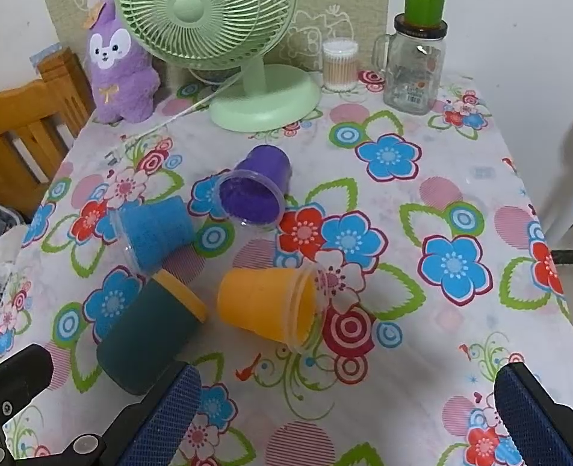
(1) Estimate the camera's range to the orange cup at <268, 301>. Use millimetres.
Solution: 293 millimetres
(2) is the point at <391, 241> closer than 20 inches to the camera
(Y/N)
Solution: Y
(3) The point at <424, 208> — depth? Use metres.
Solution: 0.407 metres
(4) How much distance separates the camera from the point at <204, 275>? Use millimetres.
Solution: 392 millimetres
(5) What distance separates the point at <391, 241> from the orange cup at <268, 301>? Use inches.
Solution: 6.4 inches
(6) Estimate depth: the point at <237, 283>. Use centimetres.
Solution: 31.7 centimetres
